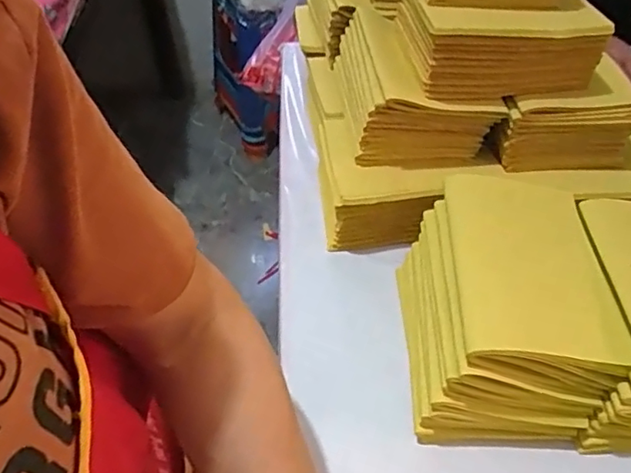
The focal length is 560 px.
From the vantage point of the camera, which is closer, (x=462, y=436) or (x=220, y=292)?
(x=220, y=292)

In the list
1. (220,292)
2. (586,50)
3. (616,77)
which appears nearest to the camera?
(220,292)

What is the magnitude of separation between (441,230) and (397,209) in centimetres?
6.8

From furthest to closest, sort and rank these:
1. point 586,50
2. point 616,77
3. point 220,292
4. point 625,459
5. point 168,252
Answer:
point 616,77
point 586,50
point 625,459
point 220,292
point 168,252

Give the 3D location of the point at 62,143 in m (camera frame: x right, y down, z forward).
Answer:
(-0.091, -0.034, 0.216)

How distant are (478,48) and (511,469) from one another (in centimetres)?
32.8

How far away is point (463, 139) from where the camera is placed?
50.8 cm

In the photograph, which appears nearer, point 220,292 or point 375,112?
point 220,292

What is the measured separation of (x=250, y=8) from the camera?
168.7cm

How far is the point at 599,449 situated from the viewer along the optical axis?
1.316ft

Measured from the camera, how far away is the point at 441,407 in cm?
37.9

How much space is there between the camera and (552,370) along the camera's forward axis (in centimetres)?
35.1

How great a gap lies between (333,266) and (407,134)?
14.4 centimetres

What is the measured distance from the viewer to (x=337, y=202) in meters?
0.498

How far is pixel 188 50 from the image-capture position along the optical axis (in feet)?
6.914

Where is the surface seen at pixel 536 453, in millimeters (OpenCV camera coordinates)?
(165, 161, 409)

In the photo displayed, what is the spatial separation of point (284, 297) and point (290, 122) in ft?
0.803

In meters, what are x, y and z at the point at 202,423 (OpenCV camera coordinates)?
(-0.060, 0.101, 0.322)

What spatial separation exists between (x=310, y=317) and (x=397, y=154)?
169 millimetres

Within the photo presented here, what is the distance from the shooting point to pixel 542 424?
0.391 meters

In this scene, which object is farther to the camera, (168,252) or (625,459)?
(625,459)

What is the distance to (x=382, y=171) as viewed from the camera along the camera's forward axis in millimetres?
520

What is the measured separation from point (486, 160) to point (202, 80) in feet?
5.979
